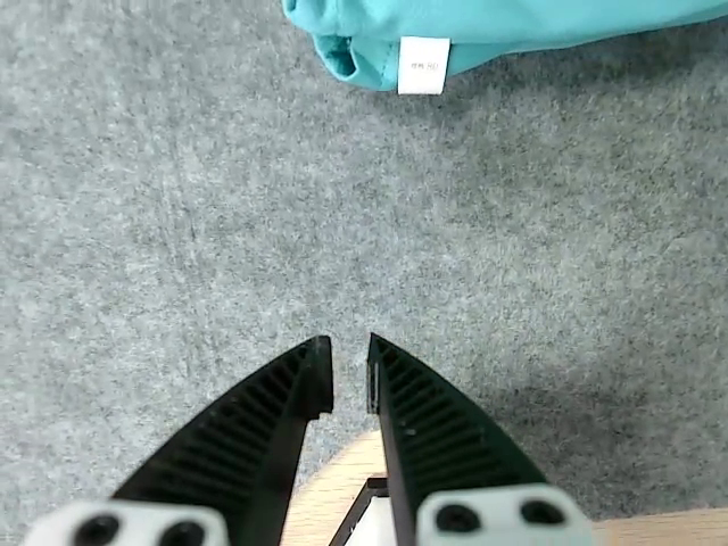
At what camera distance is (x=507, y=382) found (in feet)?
0.691

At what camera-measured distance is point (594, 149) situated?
0.609 ft

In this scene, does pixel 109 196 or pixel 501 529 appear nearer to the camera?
pixel 501 529

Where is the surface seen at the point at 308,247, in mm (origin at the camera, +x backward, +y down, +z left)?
(-202, -8, 16)

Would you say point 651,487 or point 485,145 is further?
point 651,487

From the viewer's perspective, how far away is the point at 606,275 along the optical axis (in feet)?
0.646

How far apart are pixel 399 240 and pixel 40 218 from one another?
0.143m

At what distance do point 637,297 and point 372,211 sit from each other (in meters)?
0.107

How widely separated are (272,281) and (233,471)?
0.405ft

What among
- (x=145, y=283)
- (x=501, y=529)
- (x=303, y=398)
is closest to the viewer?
(x=501, y=529)

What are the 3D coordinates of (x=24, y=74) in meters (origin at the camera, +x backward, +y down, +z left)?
(-0.192, -0.072, 0.121)

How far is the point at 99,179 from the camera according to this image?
201mm

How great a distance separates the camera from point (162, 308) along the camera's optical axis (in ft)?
0.698

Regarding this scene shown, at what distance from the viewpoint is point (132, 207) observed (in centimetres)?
20.2

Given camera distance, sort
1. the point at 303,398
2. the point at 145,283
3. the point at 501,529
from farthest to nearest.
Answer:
the point at 145,283, the point at 303,398, the point at 501,529

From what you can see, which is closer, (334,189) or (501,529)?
(501,529)

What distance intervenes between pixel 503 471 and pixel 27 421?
22.7 centimetres

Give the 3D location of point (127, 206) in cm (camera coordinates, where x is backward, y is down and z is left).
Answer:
(-20.2, -2.4, 8.7)

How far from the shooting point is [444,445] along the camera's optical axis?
0.092 meters

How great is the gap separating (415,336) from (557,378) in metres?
0.060

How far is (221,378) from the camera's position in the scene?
8.63 inches

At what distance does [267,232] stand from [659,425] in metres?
0.176

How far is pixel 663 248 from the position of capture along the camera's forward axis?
19.3cm
